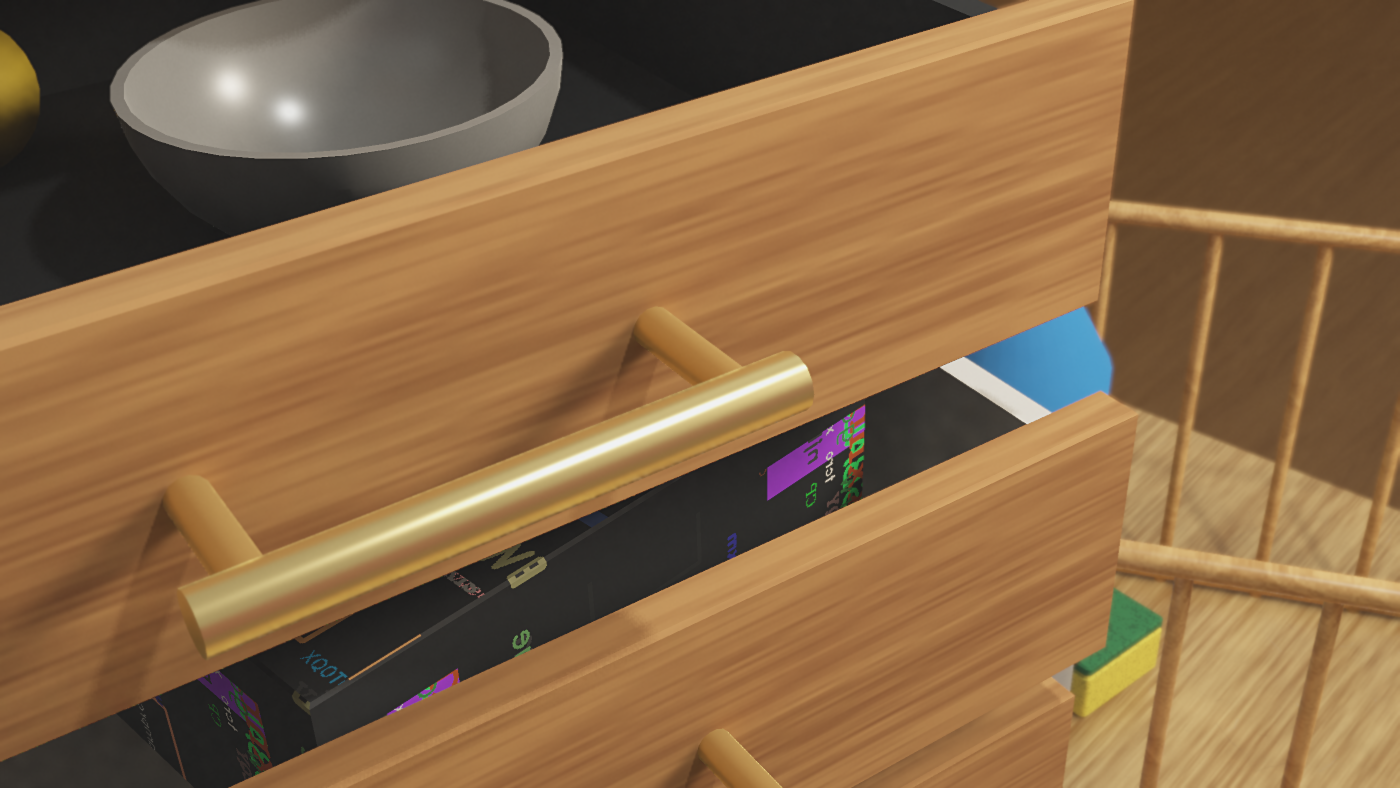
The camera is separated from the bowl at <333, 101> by 442 millimeters.
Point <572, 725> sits 314 millimeters from the camera.
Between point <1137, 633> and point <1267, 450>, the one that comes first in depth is point <1137, 633>.
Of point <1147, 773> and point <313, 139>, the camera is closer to point <313, 139>.
